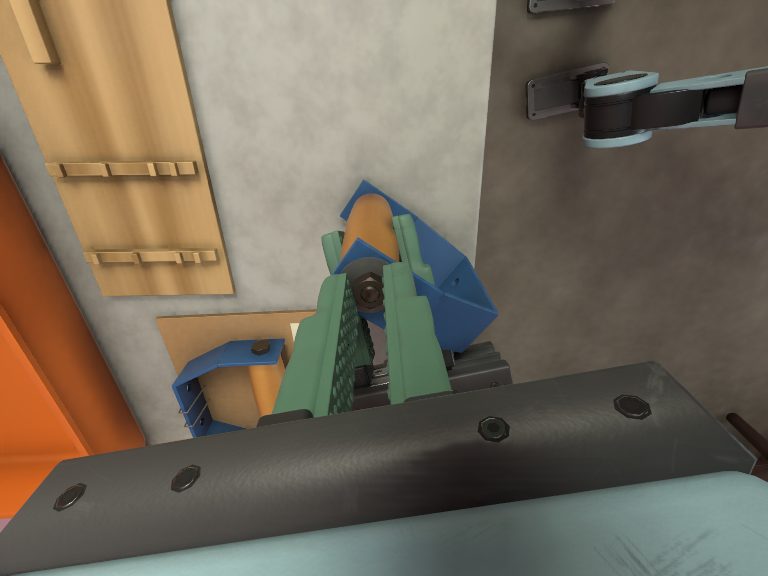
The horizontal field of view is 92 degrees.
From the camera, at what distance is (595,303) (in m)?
1.242

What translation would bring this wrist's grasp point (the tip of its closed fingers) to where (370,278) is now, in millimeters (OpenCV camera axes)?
(0, -4, -5)

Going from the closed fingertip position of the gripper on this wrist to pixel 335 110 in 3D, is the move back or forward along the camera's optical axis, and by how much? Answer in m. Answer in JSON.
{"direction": "forward", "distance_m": 0.077}

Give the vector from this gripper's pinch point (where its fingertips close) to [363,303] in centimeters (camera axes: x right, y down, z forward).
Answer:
(-0.3, 0.6, -0.1)

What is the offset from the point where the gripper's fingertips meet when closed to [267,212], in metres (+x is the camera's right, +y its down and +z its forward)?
(-0.076, -0.054, 0.107)

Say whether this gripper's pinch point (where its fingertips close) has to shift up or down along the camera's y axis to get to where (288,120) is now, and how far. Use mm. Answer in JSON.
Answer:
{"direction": "up", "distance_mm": 106}

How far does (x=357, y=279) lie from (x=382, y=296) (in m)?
0.012

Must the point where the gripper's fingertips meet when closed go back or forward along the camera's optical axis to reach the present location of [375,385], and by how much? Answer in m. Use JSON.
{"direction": "forward", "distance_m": 0.047}

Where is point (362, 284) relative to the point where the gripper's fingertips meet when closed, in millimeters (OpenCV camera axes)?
(-3, -2, -5)

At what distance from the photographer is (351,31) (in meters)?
0.211

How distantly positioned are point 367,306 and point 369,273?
1.4cm

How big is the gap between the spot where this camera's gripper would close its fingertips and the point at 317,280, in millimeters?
141

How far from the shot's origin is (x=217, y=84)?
0.728 feet

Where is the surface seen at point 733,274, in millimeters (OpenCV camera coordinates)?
(1134, -44, 1199)

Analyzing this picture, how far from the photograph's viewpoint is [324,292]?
13.6cm

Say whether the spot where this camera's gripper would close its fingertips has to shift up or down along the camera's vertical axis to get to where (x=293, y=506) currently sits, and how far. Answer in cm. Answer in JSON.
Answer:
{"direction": "down", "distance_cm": 3.0}

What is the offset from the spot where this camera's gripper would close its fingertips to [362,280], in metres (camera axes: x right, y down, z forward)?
(-0.003, -0.004, -0.004)

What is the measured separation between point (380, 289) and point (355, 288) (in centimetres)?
1.0

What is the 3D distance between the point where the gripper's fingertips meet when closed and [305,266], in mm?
139

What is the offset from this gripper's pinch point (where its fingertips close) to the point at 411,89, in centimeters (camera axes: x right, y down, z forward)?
(2.3, -12.2, 7.2)
